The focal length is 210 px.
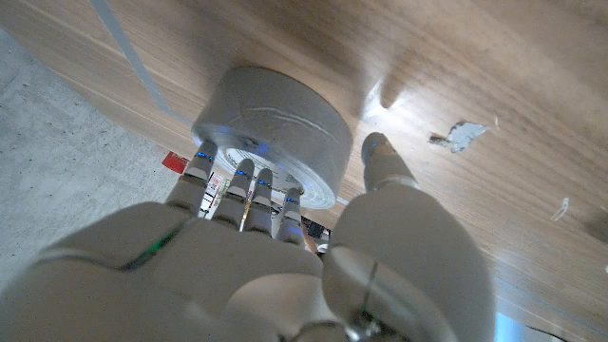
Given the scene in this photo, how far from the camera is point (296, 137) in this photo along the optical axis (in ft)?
0.38

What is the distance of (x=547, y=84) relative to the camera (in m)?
0.08

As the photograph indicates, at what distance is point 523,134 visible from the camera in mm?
98

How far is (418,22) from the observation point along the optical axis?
7.6cm

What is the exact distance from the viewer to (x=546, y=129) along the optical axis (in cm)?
9.3

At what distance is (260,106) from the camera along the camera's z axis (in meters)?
0.12

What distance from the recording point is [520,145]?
10.4 cm

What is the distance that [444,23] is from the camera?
7.3 centimetres

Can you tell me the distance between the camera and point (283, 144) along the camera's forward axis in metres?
0.11
